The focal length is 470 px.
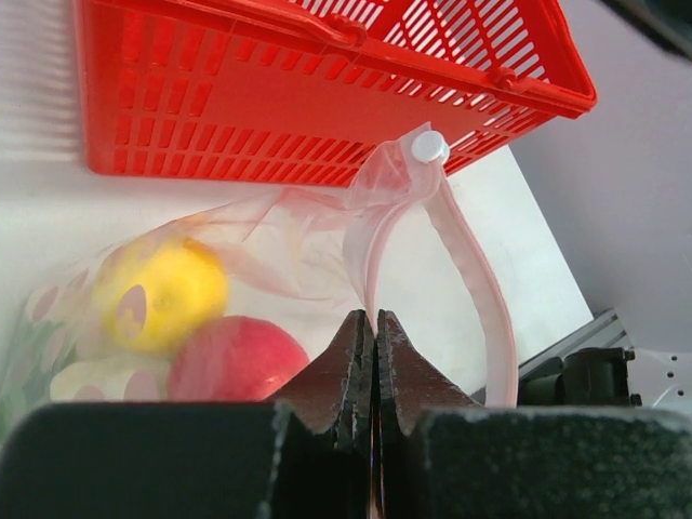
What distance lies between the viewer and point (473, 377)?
533 millimetres

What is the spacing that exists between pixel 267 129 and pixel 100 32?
0.14 m

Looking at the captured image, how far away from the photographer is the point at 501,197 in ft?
2.32

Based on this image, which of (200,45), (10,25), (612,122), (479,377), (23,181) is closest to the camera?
(200,45)

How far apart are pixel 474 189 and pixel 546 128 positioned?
19.8 centimetres

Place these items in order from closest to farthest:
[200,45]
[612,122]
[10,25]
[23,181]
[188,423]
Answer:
[188,423], [200,45], [23,181], [10,25], [612,122]

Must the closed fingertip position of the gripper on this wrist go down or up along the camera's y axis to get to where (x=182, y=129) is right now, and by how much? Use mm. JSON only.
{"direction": "up", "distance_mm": 118}

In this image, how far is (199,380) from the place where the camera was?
0.27 meters

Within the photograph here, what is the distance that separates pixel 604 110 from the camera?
0.68 metres

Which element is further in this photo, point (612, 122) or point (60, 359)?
point (612, 122)

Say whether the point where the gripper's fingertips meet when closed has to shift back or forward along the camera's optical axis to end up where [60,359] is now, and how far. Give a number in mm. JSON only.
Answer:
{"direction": "forward", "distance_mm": 151}

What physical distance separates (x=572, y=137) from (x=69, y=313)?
0.71 m

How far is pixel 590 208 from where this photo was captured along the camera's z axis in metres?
0.72

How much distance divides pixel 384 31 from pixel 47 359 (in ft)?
1.80

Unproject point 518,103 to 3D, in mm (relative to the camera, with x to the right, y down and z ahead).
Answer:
(145, -131, 385)

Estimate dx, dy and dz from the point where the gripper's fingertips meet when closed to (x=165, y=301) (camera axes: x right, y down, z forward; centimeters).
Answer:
(-11.5, 0.4, 13.4)

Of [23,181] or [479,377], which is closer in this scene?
[23,181]

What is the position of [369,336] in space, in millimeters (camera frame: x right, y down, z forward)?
(6, 19, 118)

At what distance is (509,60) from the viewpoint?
0.51m

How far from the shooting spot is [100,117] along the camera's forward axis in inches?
13.17

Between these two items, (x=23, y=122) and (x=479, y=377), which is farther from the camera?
(x=479, y=377)

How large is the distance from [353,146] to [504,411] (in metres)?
0.43

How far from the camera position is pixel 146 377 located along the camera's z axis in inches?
10.88

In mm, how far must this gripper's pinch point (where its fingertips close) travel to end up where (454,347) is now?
419

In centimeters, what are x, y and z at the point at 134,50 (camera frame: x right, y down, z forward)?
(-12.1, -12.0, 27.9)

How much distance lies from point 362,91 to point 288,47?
0.288 feet

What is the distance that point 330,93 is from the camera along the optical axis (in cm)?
35.0
